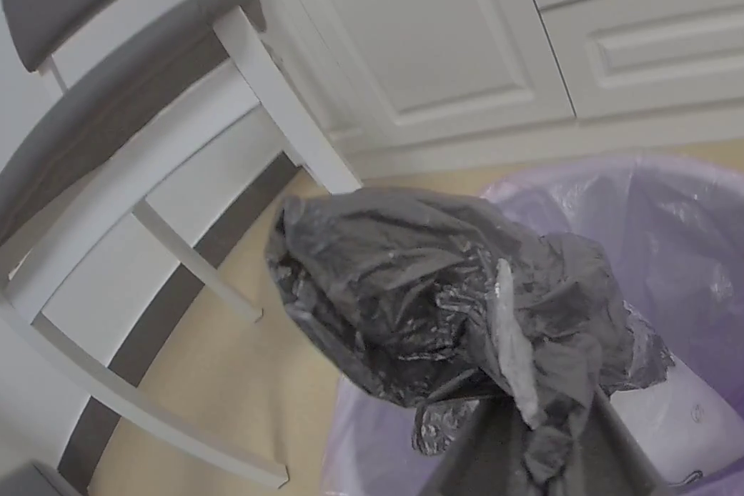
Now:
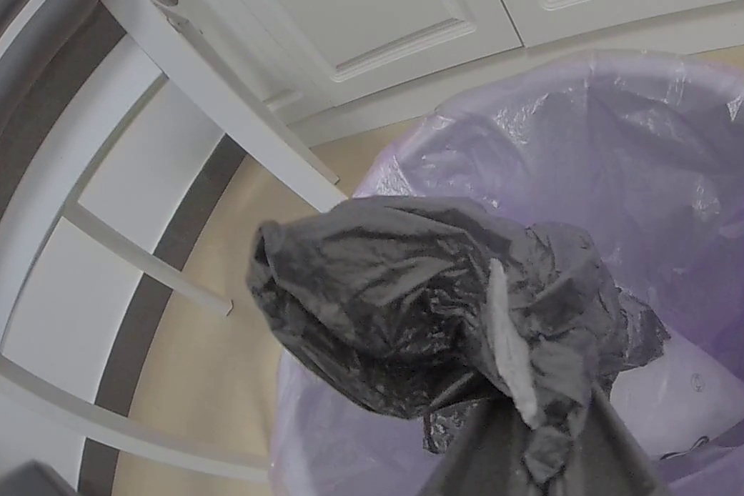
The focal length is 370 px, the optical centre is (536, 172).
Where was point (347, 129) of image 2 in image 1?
[400, 168]
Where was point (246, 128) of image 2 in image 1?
[324, 160]
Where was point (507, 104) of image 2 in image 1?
[563, 181]
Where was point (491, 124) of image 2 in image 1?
[548, 195]
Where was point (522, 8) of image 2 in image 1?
[579, 83]
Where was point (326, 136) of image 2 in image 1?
[381, 171]
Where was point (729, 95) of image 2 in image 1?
out of view
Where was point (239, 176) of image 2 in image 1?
[287, 193]
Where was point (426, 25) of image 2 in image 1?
[489, 86]
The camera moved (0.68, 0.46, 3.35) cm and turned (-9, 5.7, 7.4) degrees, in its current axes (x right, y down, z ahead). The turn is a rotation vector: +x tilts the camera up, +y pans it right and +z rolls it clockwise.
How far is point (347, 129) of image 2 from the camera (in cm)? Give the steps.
Match in image 1: (400, 168)
Lens distortion: too large to triangulate
Estimated depth ≈ 72.0 cm
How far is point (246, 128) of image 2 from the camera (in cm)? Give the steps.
Match in image 1: (324, 160)
Lens distortion: too large to triangulate
Estimated depth ≈ 23.2 cm
